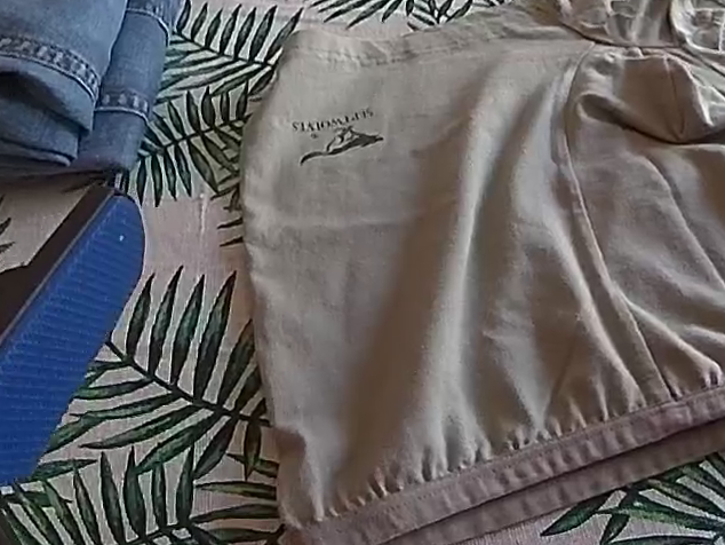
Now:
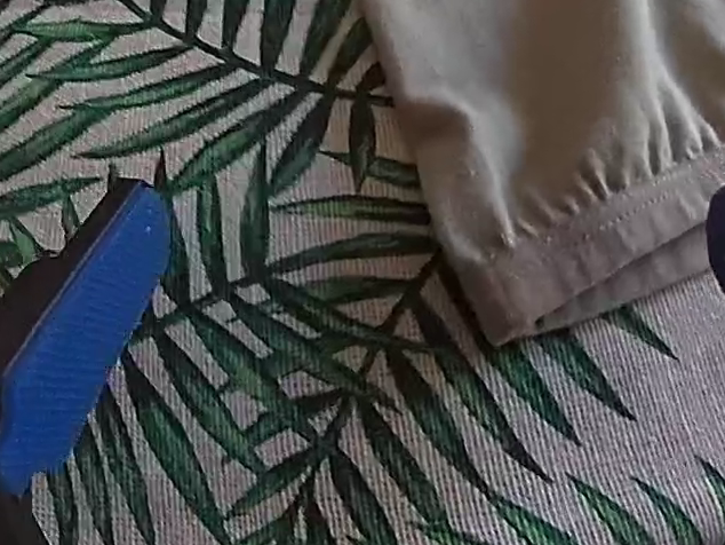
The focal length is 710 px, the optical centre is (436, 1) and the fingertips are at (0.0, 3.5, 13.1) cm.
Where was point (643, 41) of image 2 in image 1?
[438, 387]
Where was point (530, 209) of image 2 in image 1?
[337, 500]
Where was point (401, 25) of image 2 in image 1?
[279, 374]
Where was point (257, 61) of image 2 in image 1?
[192, 392]
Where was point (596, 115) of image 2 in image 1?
[386, 443]
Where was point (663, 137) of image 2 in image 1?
[439, 456]
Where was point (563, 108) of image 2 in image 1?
[372, 433]
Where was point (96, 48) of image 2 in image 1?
[92, 377]
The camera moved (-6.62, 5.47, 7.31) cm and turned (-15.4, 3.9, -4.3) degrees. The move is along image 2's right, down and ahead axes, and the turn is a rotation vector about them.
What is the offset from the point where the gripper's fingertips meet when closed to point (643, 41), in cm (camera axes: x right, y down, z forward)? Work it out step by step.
Same point in image 1: (438, 387)
Lens distortion: large, but it mostly cancels out here
With the camera's turn undone = (438, 387) rotated by (15.4, -3.9, 4.3) degrees = (372, 165)
Disparity in x = 372 - 643 = -271 px
Pixels from centre = 372 - 436 = -64 px
Depth = (focal length * move right - pixels from centre * move ahead) / disparity = (710 * (-6.62) - (-64) * 7.31) / (-271) = (-4700.2 - (-467.84)) / (-271) = -4232.36 / (-271) = 15.6 cm
Right of the camera ≈ 4.7 cm
Down from the camera ≈ 0.9 cm
From the fingertips = (right, down, depth) - fingertips = (4.7, 0.9, 15.6) - (0.0, 3.5, 13.1) = (4.7, -2.6, 2.5) cm
Between the fingers? no
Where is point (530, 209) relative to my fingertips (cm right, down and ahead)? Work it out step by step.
Same point in image 1: (337, 500)
Lens distortion: too large to triangulate
Depth by eye ≈ 12.1 cm
Right of the camera ≈ 1.7 cm
Down from the camera ≈ 3.7 cm
From the fingertips = (right, down, depth) - fingertips = (1.7, 3.7, 12.1) - (0.0, 3.5, 13.1) = (1.7, 0.2, -1.0) cm
Between the fingers? yes
